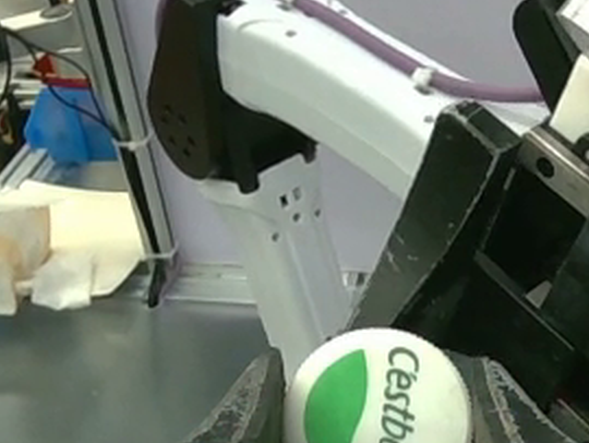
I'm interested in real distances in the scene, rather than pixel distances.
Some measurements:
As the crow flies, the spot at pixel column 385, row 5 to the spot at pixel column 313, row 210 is 29.4 centimetres.
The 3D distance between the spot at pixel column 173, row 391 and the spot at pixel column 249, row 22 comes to 49.6 centimetres.
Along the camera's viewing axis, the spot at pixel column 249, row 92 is 45.1 centimetres out.
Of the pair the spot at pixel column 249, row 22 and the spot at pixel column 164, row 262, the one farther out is the spot at pixel column 164, row 262.
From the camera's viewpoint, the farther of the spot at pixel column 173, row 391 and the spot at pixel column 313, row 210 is the spot at pixel column 173, row 391.
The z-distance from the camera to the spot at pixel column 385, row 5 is 76.1 centimetres.
